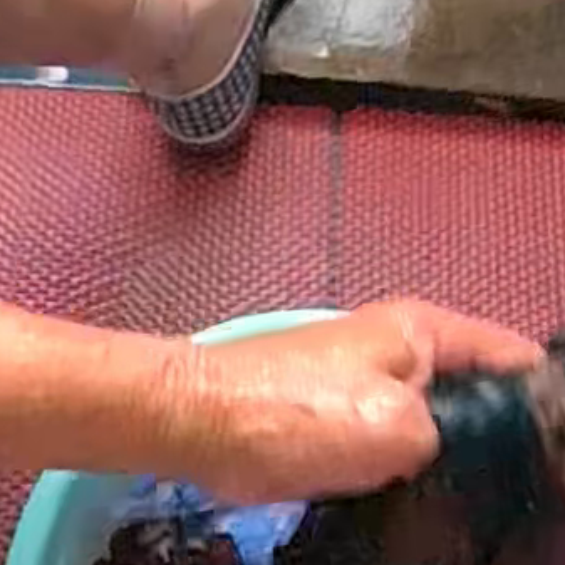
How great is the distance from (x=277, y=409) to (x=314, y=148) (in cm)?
47.5

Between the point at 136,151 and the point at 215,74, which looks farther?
the point at 136,151

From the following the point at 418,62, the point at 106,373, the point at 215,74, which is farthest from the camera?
the point at 418,62

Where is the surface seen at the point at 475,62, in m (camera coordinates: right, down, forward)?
(0.145, -0.165, 0.748)

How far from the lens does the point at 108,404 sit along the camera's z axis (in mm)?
314

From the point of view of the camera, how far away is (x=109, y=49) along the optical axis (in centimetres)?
59.1

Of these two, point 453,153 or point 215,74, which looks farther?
point 453,153

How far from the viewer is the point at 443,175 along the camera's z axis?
76.9 centimetres

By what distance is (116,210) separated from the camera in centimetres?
79.5

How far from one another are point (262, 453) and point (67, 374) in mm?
64

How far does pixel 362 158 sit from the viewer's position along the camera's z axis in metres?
0.767

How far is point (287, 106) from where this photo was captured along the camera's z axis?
75.4 cm

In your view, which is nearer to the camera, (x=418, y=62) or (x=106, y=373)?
(x=106, y=373)

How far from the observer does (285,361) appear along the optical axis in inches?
12.67

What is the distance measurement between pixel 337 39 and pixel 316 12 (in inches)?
1.11

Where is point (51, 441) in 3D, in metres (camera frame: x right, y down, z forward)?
(-0.072, 0.049, 0.323)

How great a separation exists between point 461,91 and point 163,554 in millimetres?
388

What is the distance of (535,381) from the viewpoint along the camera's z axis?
328 millimetres

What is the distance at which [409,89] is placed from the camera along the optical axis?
2.452 feet

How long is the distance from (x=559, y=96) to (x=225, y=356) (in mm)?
505

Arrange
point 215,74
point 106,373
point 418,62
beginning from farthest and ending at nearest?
point 418,62, point 215,74, point 106,373

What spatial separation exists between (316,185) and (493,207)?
13.8cm

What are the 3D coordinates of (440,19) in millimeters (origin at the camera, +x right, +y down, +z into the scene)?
(122, -203, 763)
